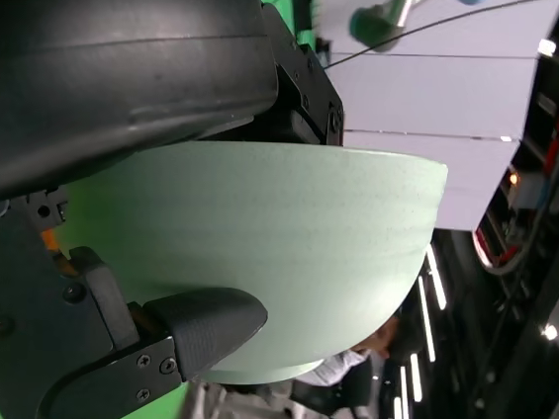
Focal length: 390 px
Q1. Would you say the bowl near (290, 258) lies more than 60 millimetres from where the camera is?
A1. yes

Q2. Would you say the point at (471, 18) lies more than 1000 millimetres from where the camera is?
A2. yes

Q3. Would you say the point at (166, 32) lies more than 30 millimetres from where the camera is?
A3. yes

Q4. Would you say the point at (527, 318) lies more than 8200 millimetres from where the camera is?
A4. no

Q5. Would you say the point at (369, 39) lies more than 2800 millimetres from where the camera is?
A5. no

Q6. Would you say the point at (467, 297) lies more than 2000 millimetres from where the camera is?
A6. yes

